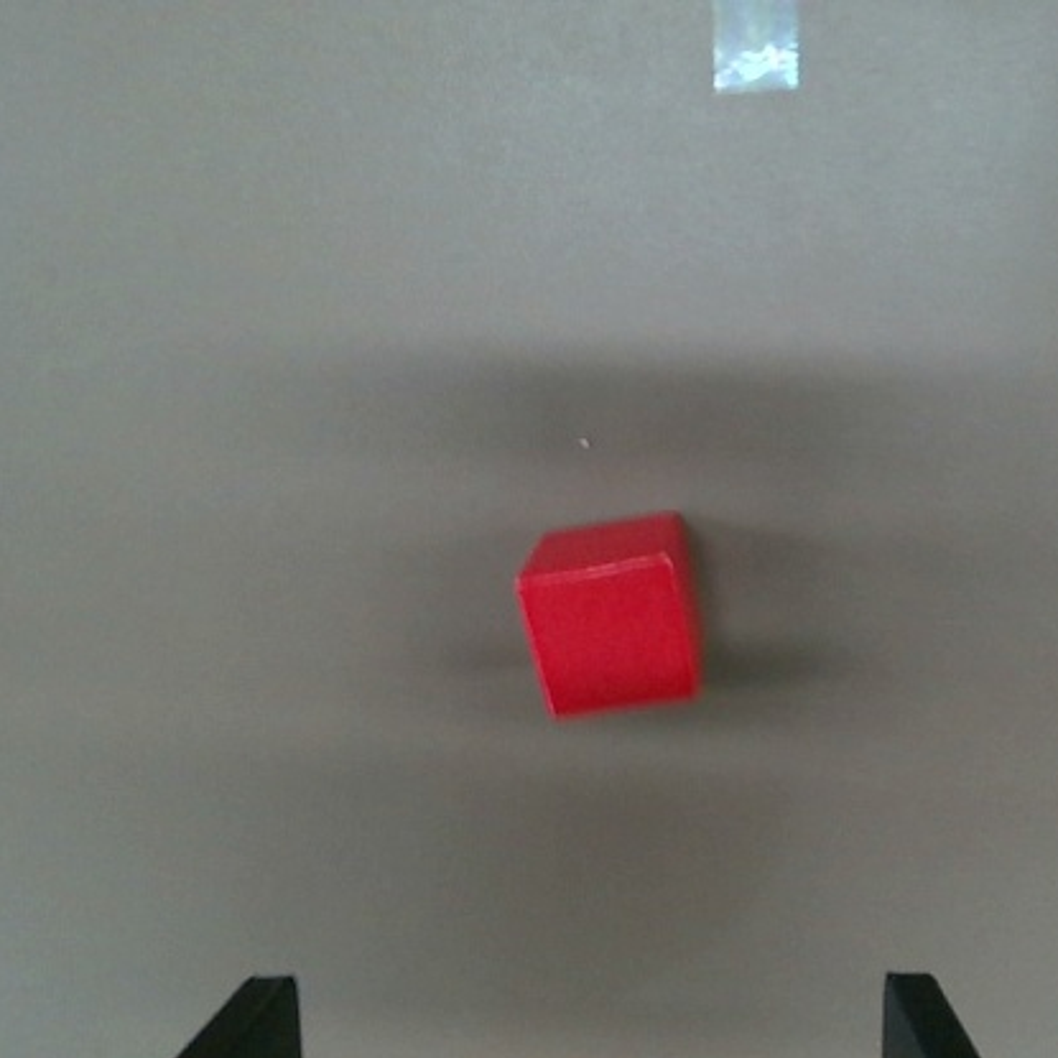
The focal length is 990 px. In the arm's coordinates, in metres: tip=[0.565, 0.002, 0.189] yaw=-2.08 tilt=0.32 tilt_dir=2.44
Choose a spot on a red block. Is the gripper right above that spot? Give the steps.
Red block: at (605, 592)
Going straight down, the gripper lands at: (650, 636)
Offset right in the image: about -0.014 m
Offset up in the image: about 0.014 m
Image right, in the arm's axes = (cos(yaw), sin(yaw)) = (cos(-2.08), sin(-2.08)) = (-0.487, -0.873)
Image up, in the arm's axes = (-sin(yaw), cos(yaw)) = (0.873, -0.487)
Move = offset right * image right + offset up * image up = -0.014 * (-0.487, -0.873) + 0.014 * (0.873, -0.487) = (0.019, 0.005) m
Target = tip + move = (0.565, 0.002) + (0.019, 0.005) = (0.584, 0.007) m
Length of the move = sqrt(0.019^2 + 0.005^2) = 0.01965 m
Lined up (within 0.02 m)? 0.01965 < 0.02, so yes
